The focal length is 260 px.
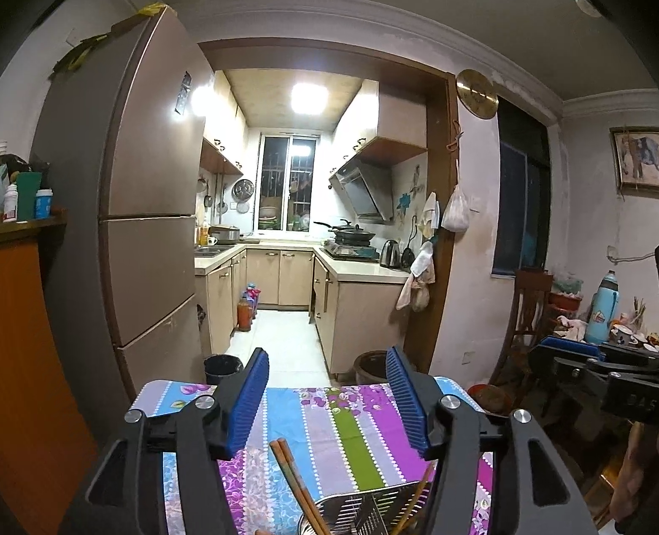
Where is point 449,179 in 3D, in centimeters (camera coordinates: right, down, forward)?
(65.9, -49.5, 127.5)

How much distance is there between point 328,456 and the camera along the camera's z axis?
35.0 cm

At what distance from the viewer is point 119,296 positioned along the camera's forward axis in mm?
514

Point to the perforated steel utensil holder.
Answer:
[348,519]

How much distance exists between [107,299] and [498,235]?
77.17 inches

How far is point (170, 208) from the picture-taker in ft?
2.528

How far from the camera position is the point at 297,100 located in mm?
2226

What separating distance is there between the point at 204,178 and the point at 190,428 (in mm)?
3020

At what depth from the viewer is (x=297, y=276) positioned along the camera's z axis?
9.790 feet

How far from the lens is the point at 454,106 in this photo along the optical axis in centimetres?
118.3

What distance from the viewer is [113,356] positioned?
1.682 feet

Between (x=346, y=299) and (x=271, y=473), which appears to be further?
(x=346, y=299)

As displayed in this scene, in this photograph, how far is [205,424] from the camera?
0.067 metres

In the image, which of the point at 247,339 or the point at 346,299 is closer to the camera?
the point at 346,299

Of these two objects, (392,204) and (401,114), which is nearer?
(401,114)

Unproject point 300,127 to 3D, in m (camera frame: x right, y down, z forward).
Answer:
(-0.369, -1.827, 3.034)

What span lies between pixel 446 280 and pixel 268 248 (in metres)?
2.062

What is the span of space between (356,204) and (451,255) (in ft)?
4.879
